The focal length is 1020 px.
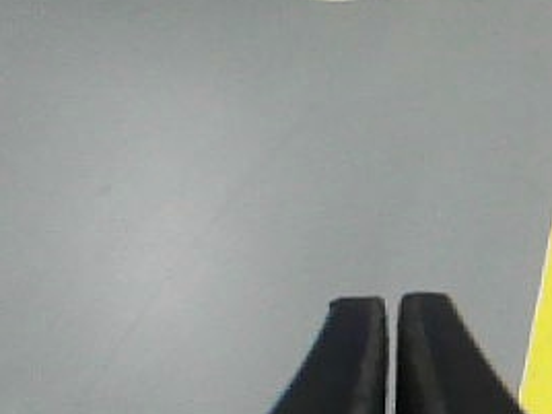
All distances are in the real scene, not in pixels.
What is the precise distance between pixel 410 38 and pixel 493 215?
56.8 cm

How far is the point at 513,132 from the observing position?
5.910ft

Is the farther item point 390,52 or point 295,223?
point 390,52

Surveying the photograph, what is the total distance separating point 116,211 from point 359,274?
0.343 m

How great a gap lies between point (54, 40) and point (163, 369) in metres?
0.776

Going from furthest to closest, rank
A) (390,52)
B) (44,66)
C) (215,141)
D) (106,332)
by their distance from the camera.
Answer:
1. (390,52)
2. (44,66)
3. (215,141)
4. (106,332)

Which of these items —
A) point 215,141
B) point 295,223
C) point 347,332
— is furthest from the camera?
point 215,141

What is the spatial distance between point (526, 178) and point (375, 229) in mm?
494

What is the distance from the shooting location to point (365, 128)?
183.7 cm

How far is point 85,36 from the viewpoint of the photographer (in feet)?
5.714

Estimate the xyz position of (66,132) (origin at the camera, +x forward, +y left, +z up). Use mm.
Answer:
(1522, 302, 110)

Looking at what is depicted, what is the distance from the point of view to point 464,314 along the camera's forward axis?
4.846 feet

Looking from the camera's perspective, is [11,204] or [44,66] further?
[44,66]

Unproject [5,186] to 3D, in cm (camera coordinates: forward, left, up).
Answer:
(142.9, 36.2, 3.1)

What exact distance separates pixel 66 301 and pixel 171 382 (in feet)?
0.616

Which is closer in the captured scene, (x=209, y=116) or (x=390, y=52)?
(x=209, y=116)

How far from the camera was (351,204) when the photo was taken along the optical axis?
1.363m

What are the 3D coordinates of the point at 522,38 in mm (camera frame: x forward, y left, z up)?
(2047, -508, 349)

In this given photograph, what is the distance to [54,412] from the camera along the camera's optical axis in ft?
3.744

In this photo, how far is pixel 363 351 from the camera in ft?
0.332

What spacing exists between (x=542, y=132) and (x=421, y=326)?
1.759 meters

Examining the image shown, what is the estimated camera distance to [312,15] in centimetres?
216.2

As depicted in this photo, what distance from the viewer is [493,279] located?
60.11 inches
